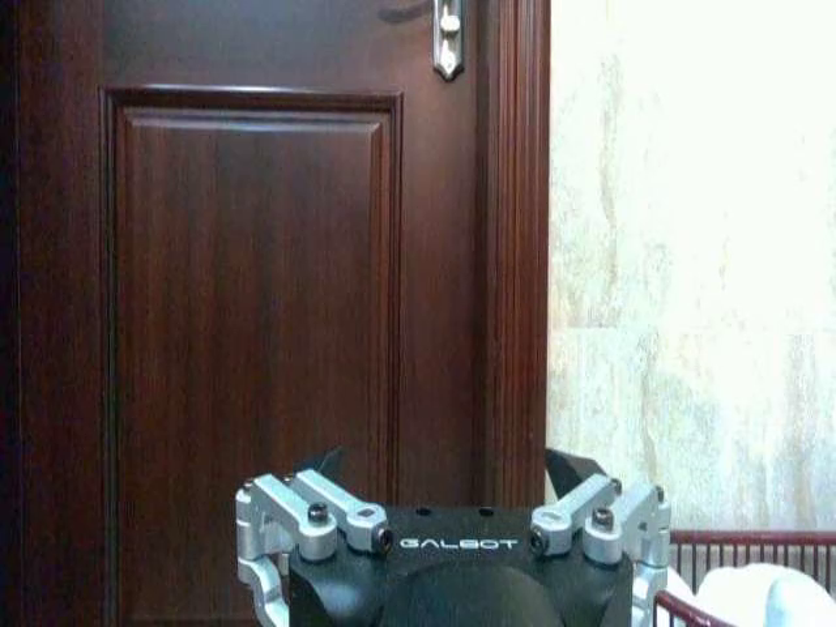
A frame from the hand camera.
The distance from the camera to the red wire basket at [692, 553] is 54.1 cm.
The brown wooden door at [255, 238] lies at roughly 64.0 cm from the camera.
